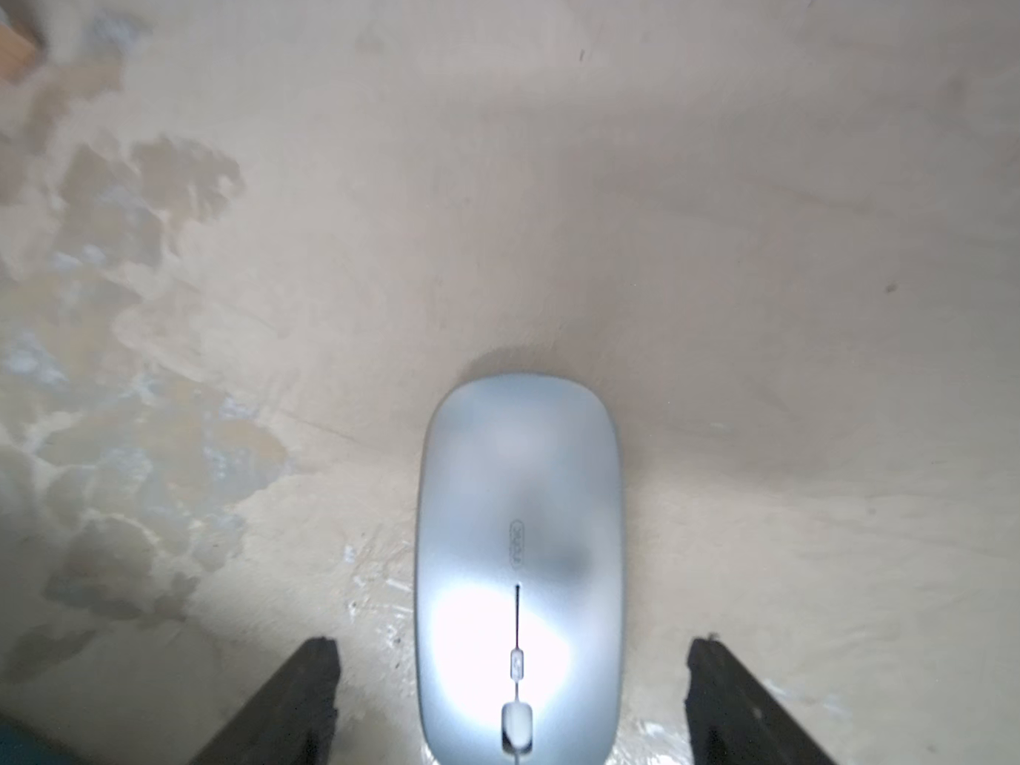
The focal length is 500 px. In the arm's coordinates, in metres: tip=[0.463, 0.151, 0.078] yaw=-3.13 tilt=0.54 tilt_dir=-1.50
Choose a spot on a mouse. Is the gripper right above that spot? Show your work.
Mouse: at (518, 613)
Spot straight below the gripper: (521, 603)
Gap right in the picture: about -0.001 m
Gap up in the picture: about -0.003 m
Picture right, in the arm's axes = (cos(yaw), sin(yaw)) = (cos(-3.13), sin(-3.13)) = (-1.000, -0.012)
Picture up, in the arm's axes = (-sin(yaw), cos(yaw)) = (0.012, -1.000)
Move = gap right * picture right + gap up * picture up = -0.001 * (-1.000, -0.012) + (-0.003) * (0.012, -1.000) = (0.001, 0.003) m
Goal = tip + move = (0.463, 0.151) + (0.001, 0.003) = (0.464, 0.154) m
Distance to move = sqrt(0.001^2 + 0.003^2) = 0.003 m
Lined up (within 0.02 m)? 0.003 < 0.02, so yes
